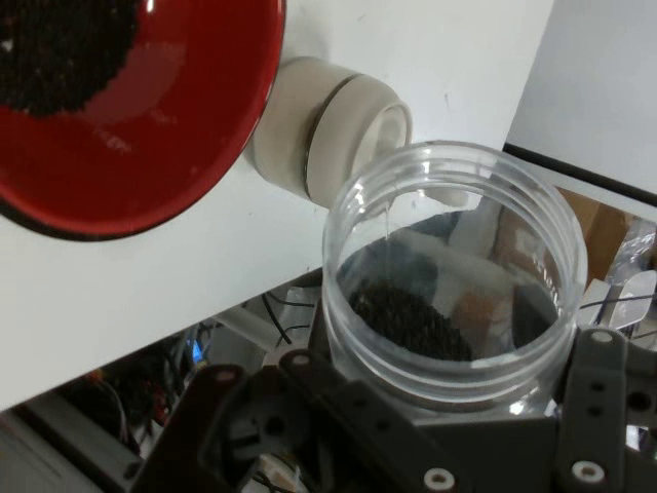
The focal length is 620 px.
> What distance is the red bowl at (154, 134) from the camera at? Roughly is fine.
28 centimetres
> What distance is the surface at (42, 225) from the camera at? Roughly is fine.
21 centimetres
> Where in the image can you see the beige pot?
(330, 129)
